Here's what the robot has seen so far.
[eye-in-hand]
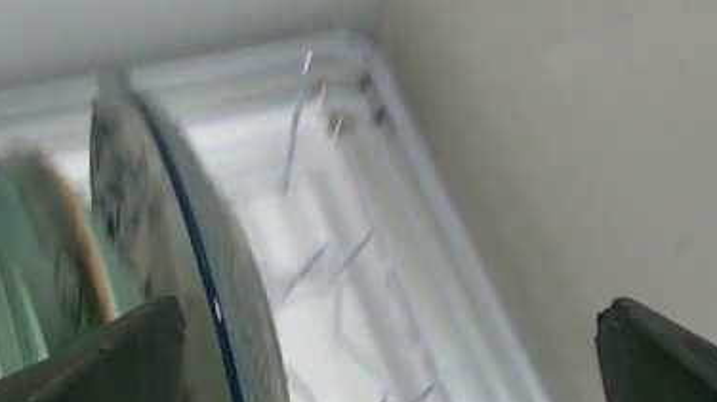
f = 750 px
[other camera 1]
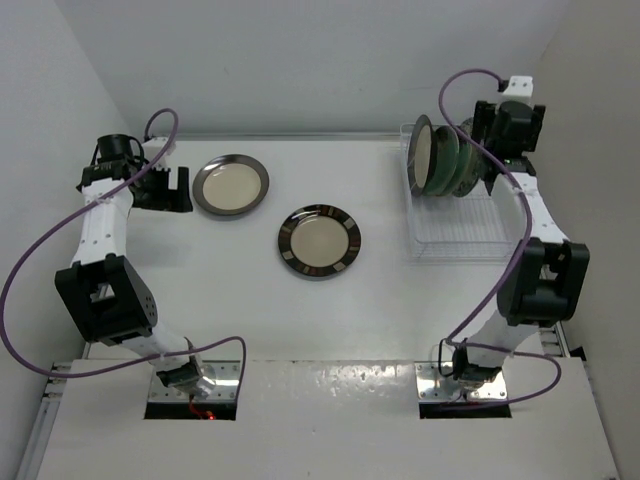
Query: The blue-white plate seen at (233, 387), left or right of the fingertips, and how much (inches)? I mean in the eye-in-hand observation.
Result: 1.6 inches to the left
